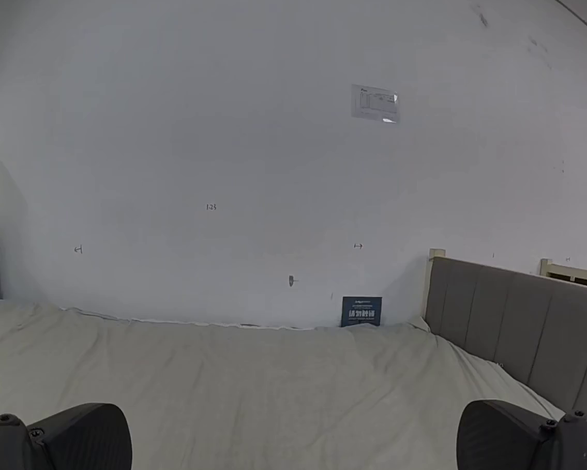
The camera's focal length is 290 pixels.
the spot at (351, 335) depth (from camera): 102.8 cm.
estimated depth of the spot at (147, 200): 113.2 cm.
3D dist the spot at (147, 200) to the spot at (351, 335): 98.1 cm.
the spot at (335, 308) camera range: 120.2 cm.
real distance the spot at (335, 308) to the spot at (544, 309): 81.9 cm.
